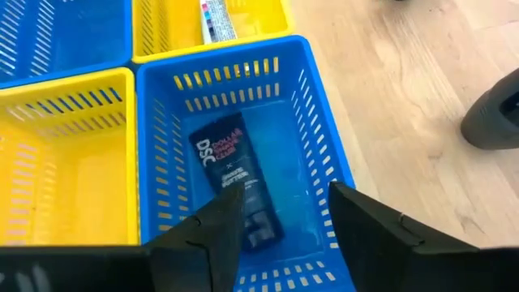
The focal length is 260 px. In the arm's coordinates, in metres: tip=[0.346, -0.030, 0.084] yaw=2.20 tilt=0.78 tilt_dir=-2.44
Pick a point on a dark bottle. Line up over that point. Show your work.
Dark bottle: pixel (491, 120)
Where the gripper would land: (283, 221)
Error right in the picture ≈ 0.137 m
Error up in the picture ≈ 0.057 m
Picture right, in the arm's axes = (cos(yaw), sin(yaw)) = (cos(2.20), sin(2.20)) = (-0.589, 0.808)
Picture up, in the arm's axes = (-sin(yaw), cos(yaw)) = (-0.808, -0.589)
Move = error right × picture right + error up × picture up = 0.137 × (-0.589, 0.808) + 0.057 × (-0.808, -0.589) = (-0.127, 0.077) m
Goal = tip + move = (0.346, -0.030) + (-0.127, 0.077) = (0.219, 0.047) m
Distance to move = √((-0.127)² + 0.077²) = 0.149 m
Lined up to begin with (within 0.02 m)? 0.149 ≥ 0.02, so no
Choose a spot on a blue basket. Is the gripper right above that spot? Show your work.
Blue basket: pixel (256, 78)
Where the gripper would land: (283, 221)
Error right in the picture ≈ -0.017 m
Error up in the picture ≈ 0.097 m
Picture right, in the arm's axes = (cos(yaw), sin(yaw)) = (cos(2.20), sin(2.20)) = (-0.589, 0.808)
Picture up, in the arm's axes = (-sin(yaw), cos(yaw)) = (-0.808, -0.589)
Move = error right × picture right + error up × picture up = -0.017 × (-0.589, 0.808) + 0.097 × (-0.808, -0.589) = (-0.068, -0.071) m
Goal = tip + move = (0.346, -0.030) + (-0.068, -0.071) = (0.278, -0.101) m
Distance to move = √((-0.068)² + (-0.071)²) = 0.098 m
Lined up (within 0.02 m)? 0.098 ≥ 0.02, so no
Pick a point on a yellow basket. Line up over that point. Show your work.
Yellow basket: pixel (69, 190)
Where the gripper would land: (283, 221)
Error right in the picture ≈ -0.163 m
Error up in the picture ≈ 0.023 m
Picture right, in the arm's axes = (cos(yaw), sin(yaw)) = (cos(2.20), sin(2.20)) = (-0.589, 0.808)
Picture up, in the arm's axes = (-sin(yaw), cos(yaw)) = (-0.808, -0.589)
Move = error right × picture right + error up × picture up = -0.163 × (-0.589, 0.808) + 0.023 × (-0.808, -0.589) = (0.077, -0.145) m
Goal = tip + move = (0.346, -0.030) + (0.077, -0.145) = (0.423, -0.175) m
Distance to move = √(0.077² + (-0.145)²) = 0.164 m
Lined up to begin with (within 0.02 m)? 0.164 ≥ 0.02, so no
